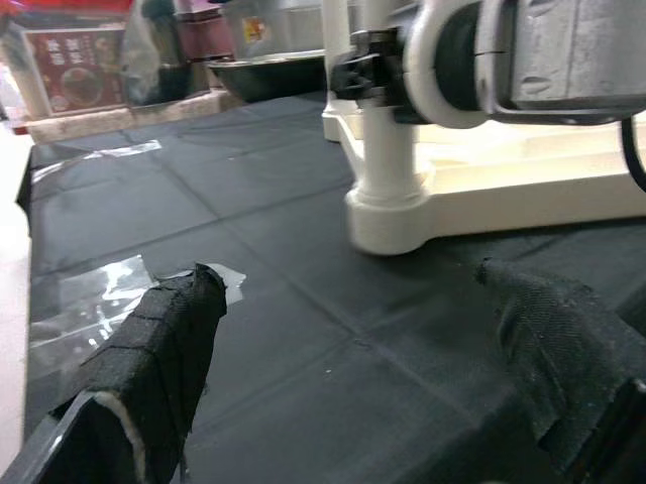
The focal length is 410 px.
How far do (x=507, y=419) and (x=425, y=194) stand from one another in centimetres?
14.3

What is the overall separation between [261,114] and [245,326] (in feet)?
2.050

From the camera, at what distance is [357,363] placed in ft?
0.638

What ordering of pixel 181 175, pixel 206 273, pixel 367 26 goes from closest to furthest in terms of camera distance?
pixel 206 273
pixel 367 26
pixel 181 175

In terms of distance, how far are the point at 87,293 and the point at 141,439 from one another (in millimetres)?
238

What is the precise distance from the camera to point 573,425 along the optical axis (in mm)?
67

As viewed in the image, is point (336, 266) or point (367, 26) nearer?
point (367, 26)

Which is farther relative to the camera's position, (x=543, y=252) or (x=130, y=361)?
(x=543, y=252)

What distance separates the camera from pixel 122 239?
335mm

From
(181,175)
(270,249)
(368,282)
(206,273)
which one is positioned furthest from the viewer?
(181,175)

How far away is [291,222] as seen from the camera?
1.118 feet

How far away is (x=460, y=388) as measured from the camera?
0.177m

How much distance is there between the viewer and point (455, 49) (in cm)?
17.0

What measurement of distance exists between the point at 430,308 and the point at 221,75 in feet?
3.078

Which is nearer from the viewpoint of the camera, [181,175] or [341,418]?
[341,418]

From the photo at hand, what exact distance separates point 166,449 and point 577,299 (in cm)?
7.8

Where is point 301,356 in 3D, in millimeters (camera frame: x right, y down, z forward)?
(-11, 57, 201)

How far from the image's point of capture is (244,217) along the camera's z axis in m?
0.356

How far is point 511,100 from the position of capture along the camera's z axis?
0.150 m

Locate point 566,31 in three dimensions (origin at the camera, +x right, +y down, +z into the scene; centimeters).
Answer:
(7.6, -6.6, 12.6)

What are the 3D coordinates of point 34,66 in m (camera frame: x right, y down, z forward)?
(-0.677, -0.414, 0.957)

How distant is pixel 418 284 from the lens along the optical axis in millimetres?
248

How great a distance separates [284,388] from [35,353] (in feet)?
0.464
